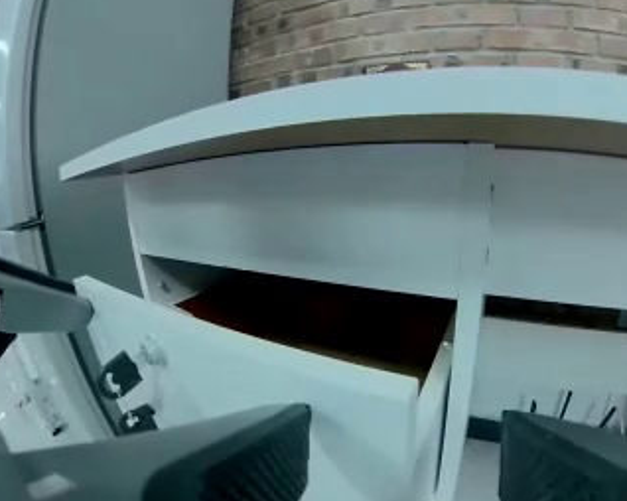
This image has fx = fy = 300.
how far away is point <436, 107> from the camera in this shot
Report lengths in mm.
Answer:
It's about 68 mm away.
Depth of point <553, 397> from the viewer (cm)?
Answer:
50.4 cm from the camera.
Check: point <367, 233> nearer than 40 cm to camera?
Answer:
Yes.
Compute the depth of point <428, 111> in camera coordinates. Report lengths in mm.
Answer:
It's roughly 69 mm from the lens.
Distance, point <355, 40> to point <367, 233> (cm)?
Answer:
Close to 70.0 cm.
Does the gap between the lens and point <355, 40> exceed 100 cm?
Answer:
No.
